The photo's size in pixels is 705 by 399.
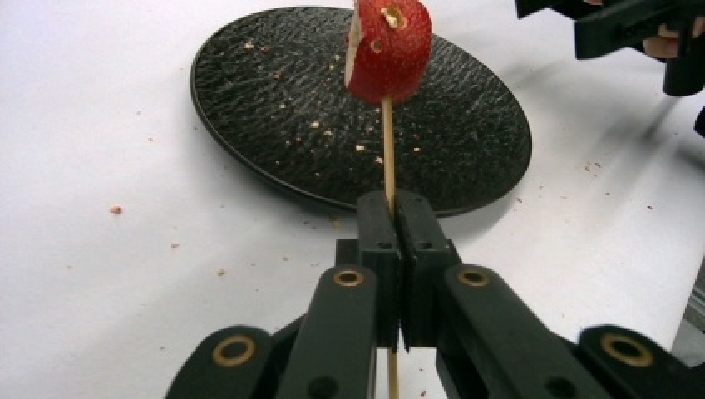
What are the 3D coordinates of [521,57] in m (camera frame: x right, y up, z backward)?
(0.170, 0.141, -0.357)

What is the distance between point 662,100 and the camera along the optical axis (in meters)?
0.356

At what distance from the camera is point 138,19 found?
26.1cm

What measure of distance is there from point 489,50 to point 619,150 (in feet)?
0.492

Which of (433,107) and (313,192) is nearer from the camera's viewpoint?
(313,192)

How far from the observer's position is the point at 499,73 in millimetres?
321

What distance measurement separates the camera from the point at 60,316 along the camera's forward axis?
0.127 meters

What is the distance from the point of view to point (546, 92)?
317 mm

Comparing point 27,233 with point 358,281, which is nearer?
point 358,281

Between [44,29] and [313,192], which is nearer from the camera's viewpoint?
[313,192]

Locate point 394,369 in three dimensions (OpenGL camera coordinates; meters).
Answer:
(0.011, -0.044, -0.091)

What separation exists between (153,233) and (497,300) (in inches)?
5.65

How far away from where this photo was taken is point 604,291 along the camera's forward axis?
183mm

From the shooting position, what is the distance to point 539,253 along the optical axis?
0.626ft

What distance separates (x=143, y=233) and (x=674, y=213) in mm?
316

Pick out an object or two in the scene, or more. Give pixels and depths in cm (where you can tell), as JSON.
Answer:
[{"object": "red slice", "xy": [388, 50], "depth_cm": 9.1}, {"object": "plate", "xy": [275, 125], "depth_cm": 19.6}, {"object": "skewer", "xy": [386, 145]}]

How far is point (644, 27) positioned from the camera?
19.4cm

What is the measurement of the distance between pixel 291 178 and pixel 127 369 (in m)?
0.092
